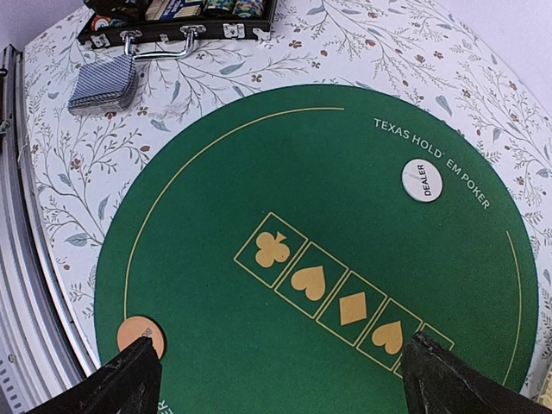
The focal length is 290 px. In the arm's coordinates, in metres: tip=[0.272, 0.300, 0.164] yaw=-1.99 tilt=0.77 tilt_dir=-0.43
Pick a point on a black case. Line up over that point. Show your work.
Black case: at (219, 28)
Going straight down, the gripper lands at: (279, 324)
Error right in the picture ≈ -0.069 m
Error up in the picture ≈ 0.342 m
Picture right, in the arm's axes = (cos(yaw), sin(yaw)) = (cos(-1.99), sin(-1.99)) = (-0.407, -0.913)
Picture up, in the arm's axes = (-sin(yaw), cos(yaw)) = (0.913, -0.407)
Move = error right × picture right + error up × picture up = -0.069 × (-0.407, -0.913) + 0.342 × (0.913, -0.407) = (0.340, -0.076) m
Goal = tip + move = (0.272, 0.300) + (0.340, -0.076) = (0.612, 0.224) m
Length of the move = √(0.340² + (-0.076)²) = 0.348 m
Lined up already (within 0.02 m)? 0.348 ≥ 0.02, so no
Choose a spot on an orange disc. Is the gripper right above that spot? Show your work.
Orange disc: at (136, 327)
Going straight down, the gripper lands at: (279, 324)
Error right in the picture ≈ -0.130 m
Error up in the picture ≈ -0.008 m
Picture right, in the arm's axes = (cos(yaw), sin(yaw)) = (cos(-1.99), sin(-1.99)) = (-0.407, -0.913)
Picture up, in the arm's axes = (-sin(yaw), cos(yaw)) = (0.913, -0.407)
Move = error right × picture right + error up × picture up = -0.130 × (-0.407, -0.913) + (-0.008) × (0.913, -0.407) = (0.046, 0.122) m
Goal = tip + move = (0.272, 0.300) + (0.046, 0.122) = (0.318, 0.422) m
Length of the move = √(0.046² + 0.122²) = 0.130 m
Lined up (within 0.02 m)? 0.130 ≥ 0.02, so no
